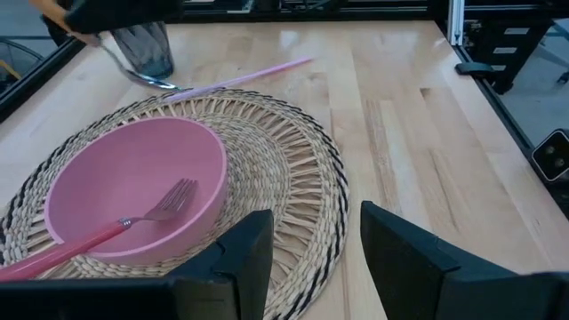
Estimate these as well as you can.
Input: In this picture, how far from the camera is the pink-handled fork at (106, 233)? Give it in m.
Output: ~0.214 m
Input: How far apart, point to point, are point (371, 35) and the pink-handled fork at (106, 233)? Give it in m.
Output: ~0.544 m
Input: how far is it point (454, 96) to point (409, 76)
Give it in m.
Output: ~0.076 m
Input: Can you tell me which is farther away, point (366, 252) or point (33, 271)?
Output: point (33, 271)
Input: how about point (355, 142), is it farther than 0.18 m from the camera
Return a boolean.
Output: true
Input: Say the depth of point (409, 76). Give it in m.
Output: ~0.459 m
Input: checking depth order, point (65, 40) or point (454, 96) nearer the camera?
Output: point (454, 96)
Input: Distance of point (371, 35) from the lens? Give it in m.
Output: ~0.555 m
